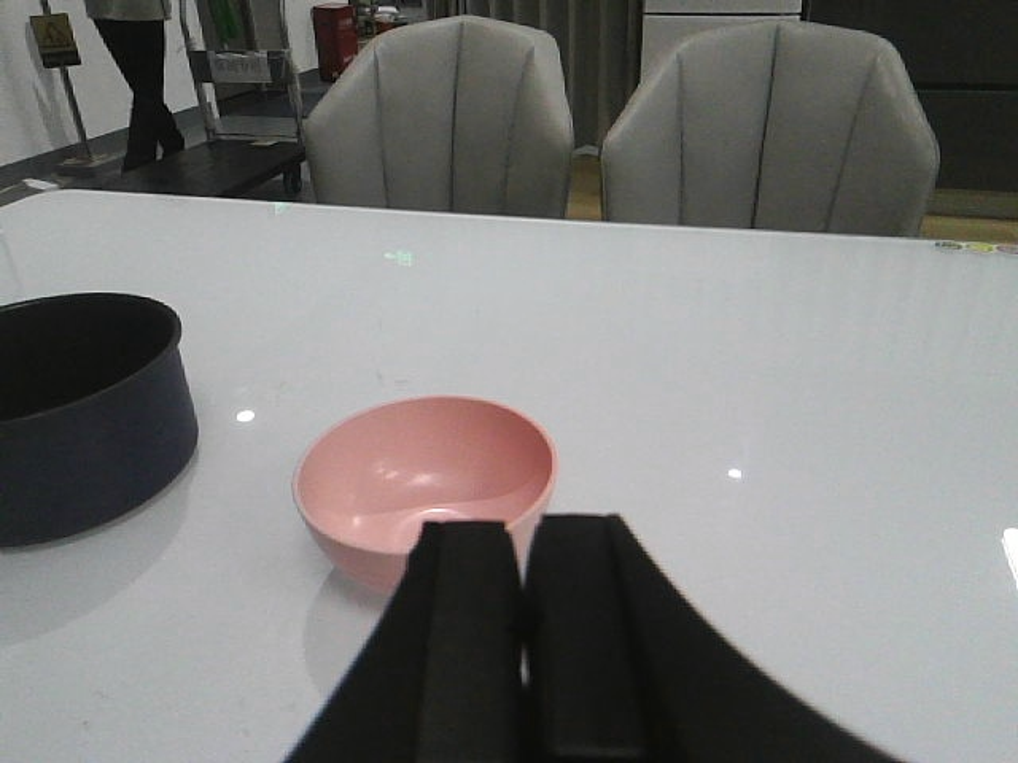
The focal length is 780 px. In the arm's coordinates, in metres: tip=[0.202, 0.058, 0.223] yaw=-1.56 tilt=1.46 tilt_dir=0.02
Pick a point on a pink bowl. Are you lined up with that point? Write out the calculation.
Pink bowl: pixel (404, 464)
Spot straight below the gripper: (524, 578)
Gap right in the picture: about -0.075 m
Gap up in the picture: about 0.289 m
Picture right, in the arm's axes = (cos(yaw), sin(yaw)) = (cos(-1.56), sin(-1.56)) = (0.011, -1.000)
Picture up, in the arm's axes = (-sin(yaw), cos(yaw)) = (1.000, 0.011)
Move = gap right * picture right + gap up * picture up = -0.075 * (0.011, -1.000) + 0.289 * (1.000, 0.011) = (0.288, 0.078) m
Target = tip + move = (0.202, 0.058) + (0.288, 0.078) = (0.490, 0.136) m
Length of the move = sqrt(0.288^2 + 0.078^2) = 0.298 m
Lined up (within 0.02 m)? 0.298 >= 0.02, so no
